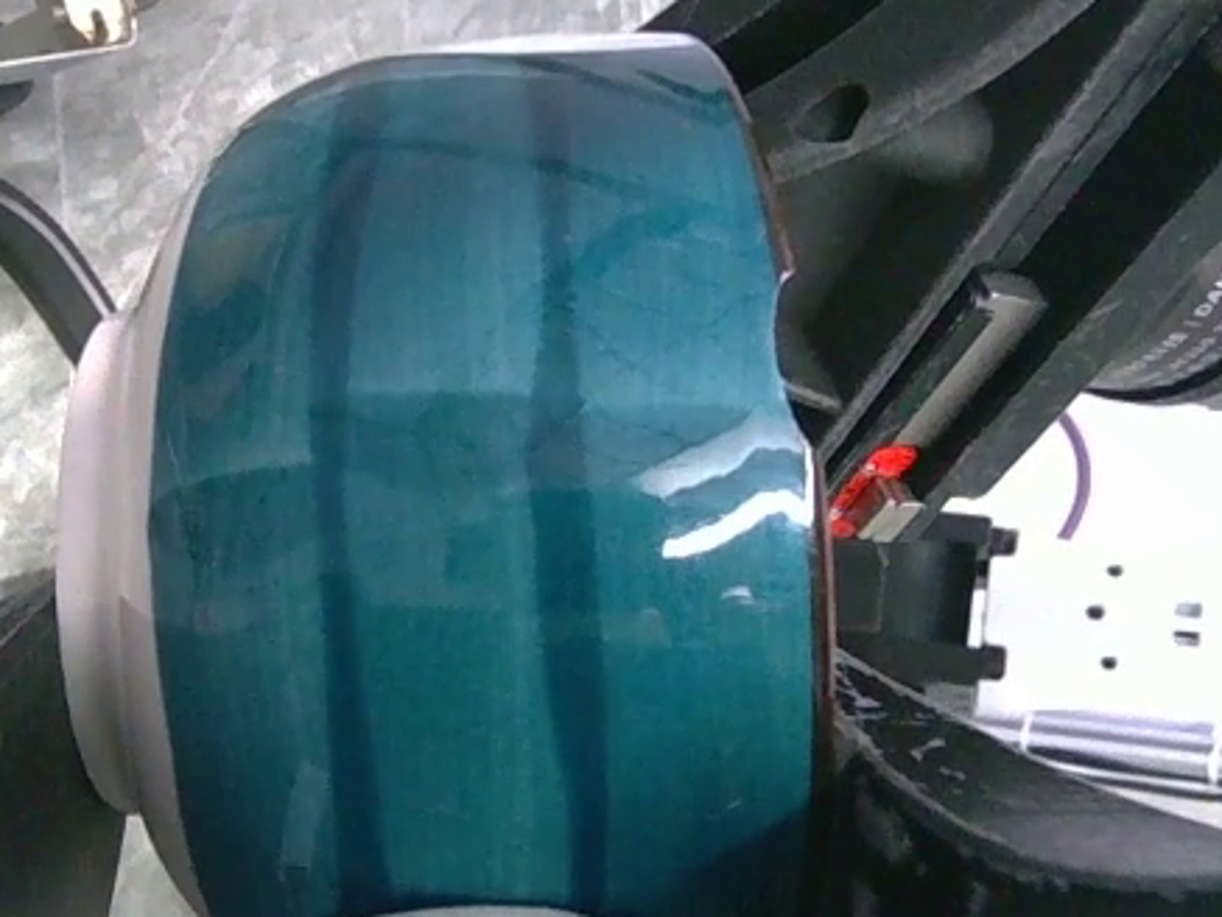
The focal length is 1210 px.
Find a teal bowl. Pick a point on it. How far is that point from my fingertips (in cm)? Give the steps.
Where the fingertips would meet: at (422, 575), depth ≈ 14.9 cm
Teal bowl: at (437, 563), depth ≈ 8.7 cm
Forward = object depth - fingertip depth = 8.7 - 14.9 = -6.2 cm
Right of the fingertips ≈ 0.4 cm
Down from the fingertips ≈ -0.8 cm
Straight-line distance = sqrt(forward^2 + right^2 + down^2) = sqrt((-6.2)^2 + 0.4^2 + (-0.8)^2) = 6.3 cm
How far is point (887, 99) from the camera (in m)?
0.143
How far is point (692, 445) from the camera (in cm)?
8.7
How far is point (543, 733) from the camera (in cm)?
8.6
